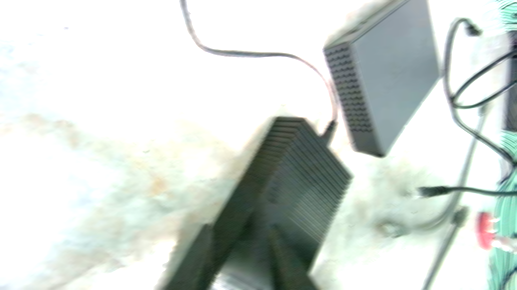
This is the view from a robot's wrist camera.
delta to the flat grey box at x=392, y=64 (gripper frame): 5.5 inches right, then 2.1 inches up, then 4.6 inches forward
